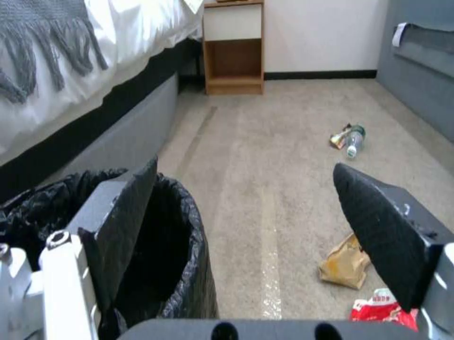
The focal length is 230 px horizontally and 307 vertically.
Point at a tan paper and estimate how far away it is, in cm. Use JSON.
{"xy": [345, 263], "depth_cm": 51.5}
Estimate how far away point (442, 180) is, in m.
0.78
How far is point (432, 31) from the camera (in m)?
1.07
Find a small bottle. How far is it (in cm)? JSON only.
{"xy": [355, 138], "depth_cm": 92.4}
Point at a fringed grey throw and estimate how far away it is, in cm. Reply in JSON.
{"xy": [59, 24], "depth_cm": 46.5}
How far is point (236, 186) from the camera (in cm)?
82.3
